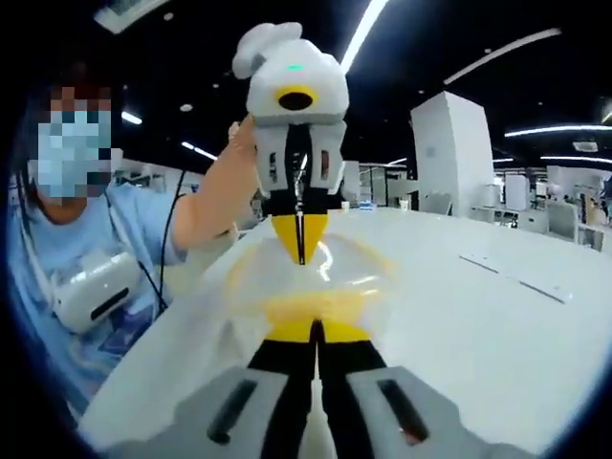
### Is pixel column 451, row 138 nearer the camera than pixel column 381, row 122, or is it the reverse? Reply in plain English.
Pixel column 451, row 138.

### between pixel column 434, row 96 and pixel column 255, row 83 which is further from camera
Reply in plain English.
Pixel column 434, row 96, it's more distant.

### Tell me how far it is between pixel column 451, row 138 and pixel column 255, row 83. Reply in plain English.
Roughly 321 centimeters.

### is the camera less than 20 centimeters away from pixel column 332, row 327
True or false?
true

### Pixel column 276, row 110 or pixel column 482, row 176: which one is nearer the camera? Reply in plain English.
That's pixel column 276, row 110.

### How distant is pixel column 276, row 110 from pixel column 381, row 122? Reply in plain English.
I'd say 483 centimeters.

